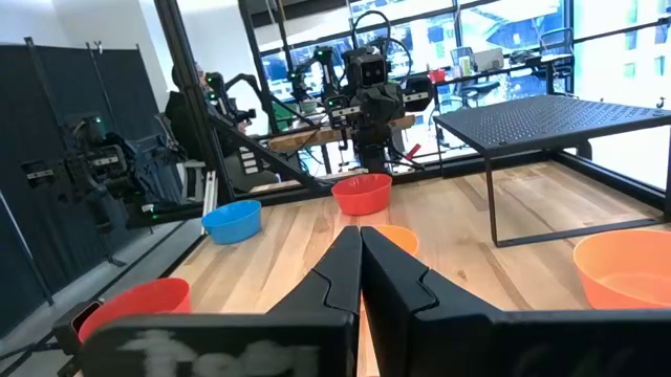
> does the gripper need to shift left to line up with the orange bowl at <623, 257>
No
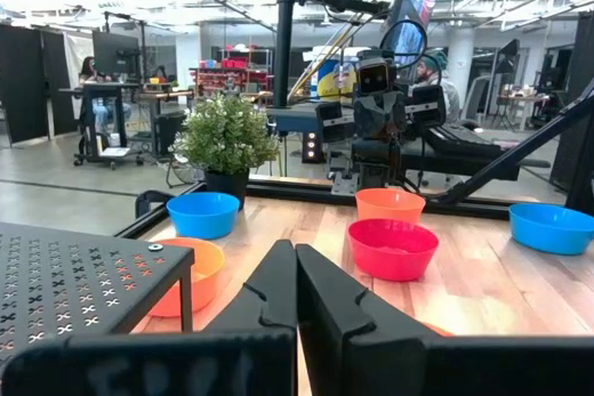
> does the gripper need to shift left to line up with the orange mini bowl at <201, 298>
Yes
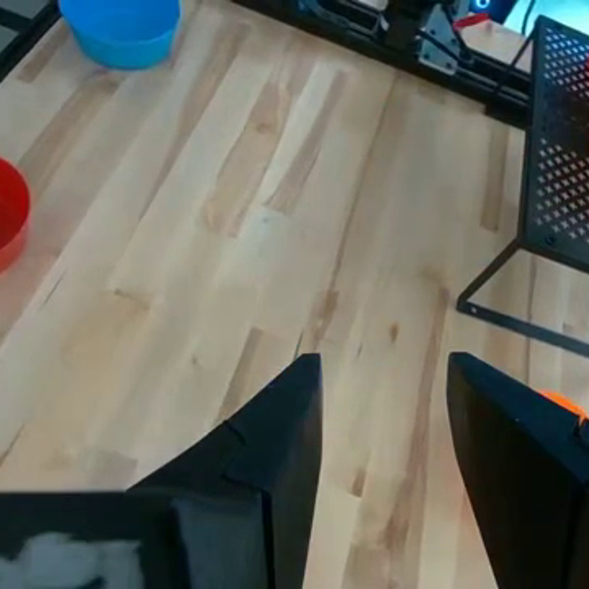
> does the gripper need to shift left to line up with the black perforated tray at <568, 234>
No
